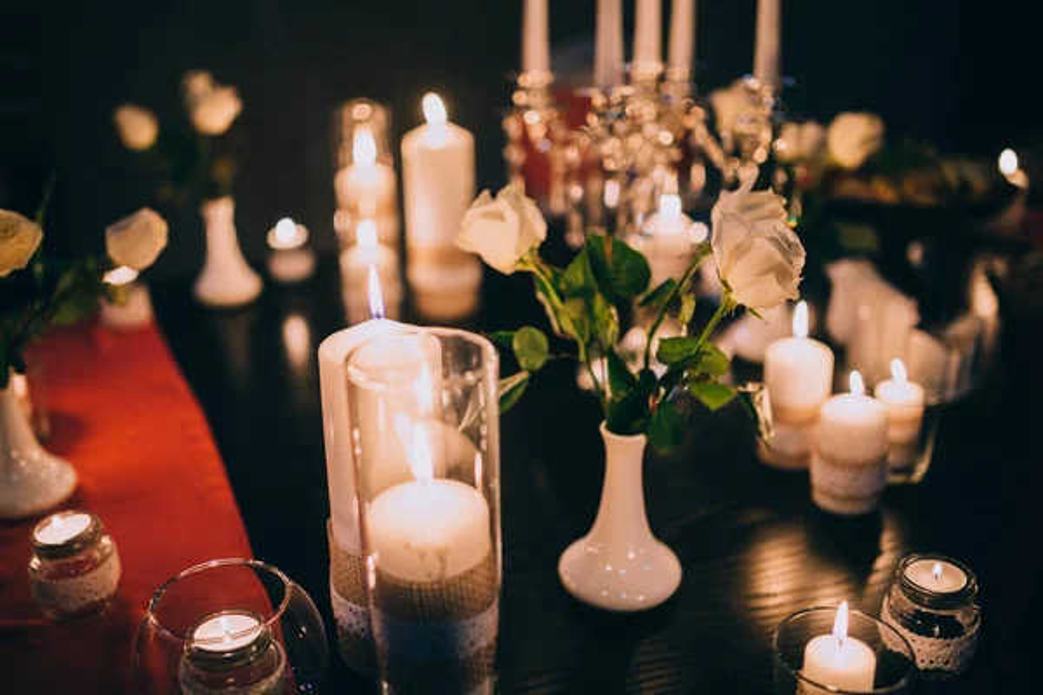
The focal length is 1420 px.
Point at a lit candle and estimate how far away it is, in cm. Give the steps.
Location: (438, 214)
Edges: (433, 94), (444, 318)
Span in pixels = √((444 − 433)² + (318 − 94)²) = 224 px
Physical span ≈ 24.8 cm
Distance = focal length × physical span / span in pixels = 1420 × 24.8 / 224 = 157.2 cm
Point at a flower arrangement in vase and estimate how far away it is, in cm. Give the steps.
Location: (624, 384)
Edges: (611, 607), (746, 169)
Span in pixels = √((746 − 611)² + (607 − 169)²) = 458 px
Physical span ≈ 31.4 cm
Distance = focal length × physical span / span in pixels = 1420 × 31.4 / 458 = 97.4 cm
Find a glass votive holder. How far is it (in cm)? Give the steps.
Location: (936, 612)
Edges: (918, 553), (951, 676)
Span in pixels = √((951 − 918)² + (676 − 553)²) = 127 px
Physical span ≈ 8.4 cm
Distance = focal length × physical span / span in pixels = 1420 × 8.4 / 127 = 93.9 cm
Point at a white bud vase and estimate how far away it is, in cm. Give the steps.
Location: (621, 541)
Edges: (619, 610), (623, 436)
Span in pixels = √((623 − 619)² + (610 − 436)²) = 174 px
Physical span ≈ 12.3 cm
Distance = focal length × physical span / span in pixels = 1420 × 12.3 / 174 = 100.4 cm
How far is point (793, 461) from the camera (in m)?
1.174
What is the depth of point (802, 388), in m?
1.159
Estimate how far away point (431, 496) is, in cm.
88.0
